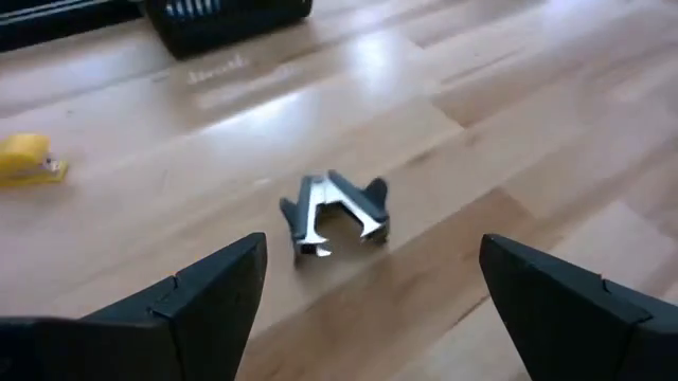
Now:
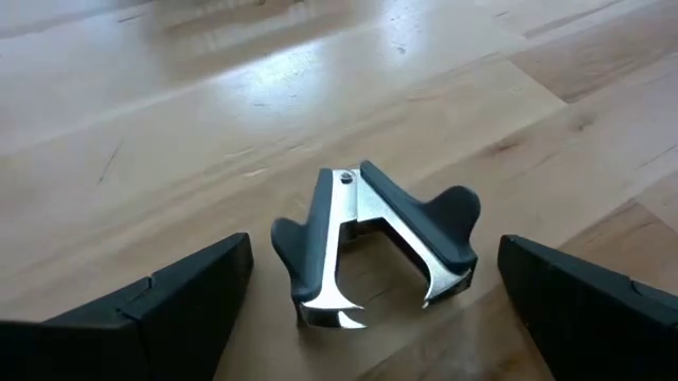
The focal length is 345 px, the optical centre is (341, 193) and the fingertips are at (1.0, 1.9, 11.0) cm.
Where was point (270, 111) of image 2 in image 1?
[267, 141]
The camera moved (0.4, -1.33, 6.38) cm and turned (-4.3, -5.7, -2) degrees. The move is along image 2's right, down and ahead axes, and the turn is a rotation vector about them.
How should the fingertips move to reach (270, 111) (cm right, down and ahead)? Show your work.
Match in image 1: (267, 141)
Lens distortion: small
Without the rotation = (267, 141) rotated by (4.3, 5.7, 2) degrees = (304, 113)
Parallax in x = 304 − 270 = 34 px
Pixels from centre = 304 − 341 = -37 px
Depth = (focal length × move right − pixels from centre × move ahead) ÷ parallax = (345 × 0.4 − (-37) × 6.38) ÷ 34 = (138 − (-236.06)) ÷ 34 = 374.06 ÷ 34 = 11.0 cm
Right of the camera = (x − centre x) × depth ÷ focal length = (270 − 341) × 11.0 ÷ 345 = -2.3 cm
Down from the camera = (y − centre y) × depth ÷ focal length = (111 − 193) × 11.0 ÷ 345 = -2.6 cm
From the fingertips = (right, down, depth) − fingertips = (-2.3, -2.6, 11.0) − (1.0, 1.9, 11.0) = (-3.3, -4.5, 0.0) cm
Between the fingers? no
